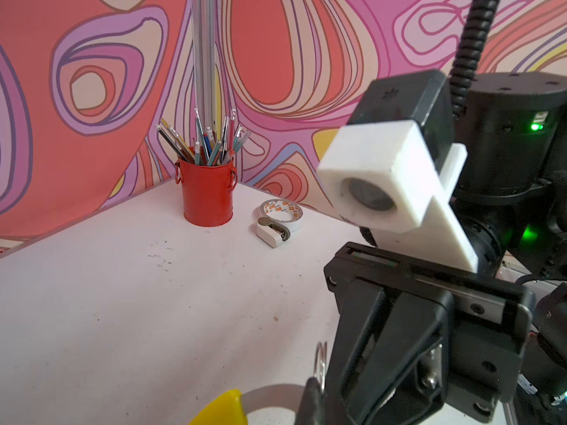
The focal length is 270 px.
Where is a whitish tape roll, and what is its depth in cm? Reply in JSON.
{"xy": [283, 211], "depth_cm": 61.0}
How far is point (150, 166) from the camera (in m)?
0.62
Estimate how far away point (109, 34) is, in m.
0.46
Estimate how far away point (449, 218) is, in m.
0.11
